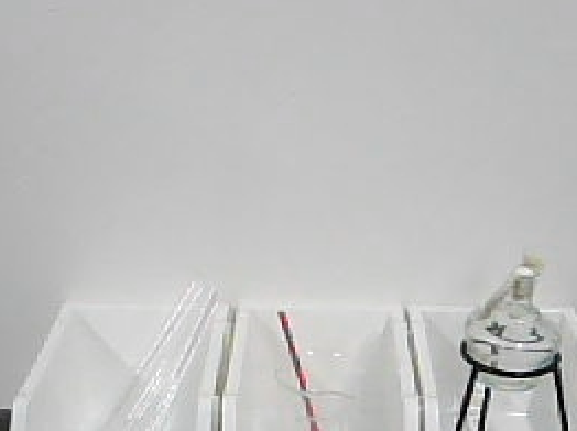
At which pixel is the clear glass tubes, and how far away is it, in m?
(161, 385), 0.995 m
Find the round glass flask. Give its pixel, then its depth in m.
(512, 344), 0.915 m
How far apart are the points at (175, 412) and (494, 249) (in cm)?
33.3
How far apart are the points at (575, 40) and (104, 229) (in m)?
0.442
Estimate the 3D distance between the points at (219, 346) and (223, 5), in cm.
29.1
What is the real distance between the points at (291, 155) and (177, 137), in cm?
10.1
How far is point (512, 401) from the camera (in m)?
1.030
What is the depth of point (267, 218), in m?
0.980
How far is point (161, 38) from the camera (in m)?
0.913
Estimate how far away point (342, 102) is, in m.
0.936
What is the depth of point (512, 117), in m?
0.937
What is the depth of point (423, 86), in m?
0.926
